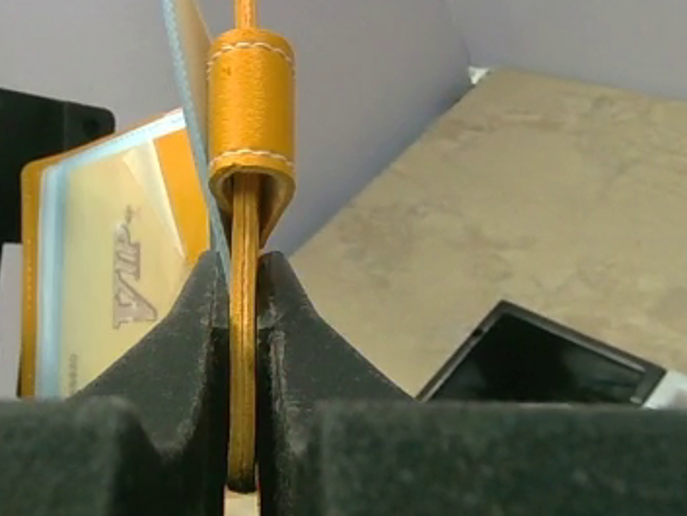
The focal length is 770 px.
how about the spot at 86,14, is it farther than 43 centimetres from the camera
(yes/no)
Yes.

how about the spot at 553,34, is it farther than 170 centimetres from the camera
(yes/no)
No.

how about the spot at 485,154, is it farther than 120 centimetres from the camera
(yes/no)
No.

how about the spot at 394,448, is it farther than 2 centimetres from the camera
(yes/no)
Yes.

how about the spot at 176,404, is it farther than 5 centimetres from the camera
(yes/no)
Yes.

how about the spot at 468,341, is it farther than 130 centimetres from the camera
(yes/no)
No.

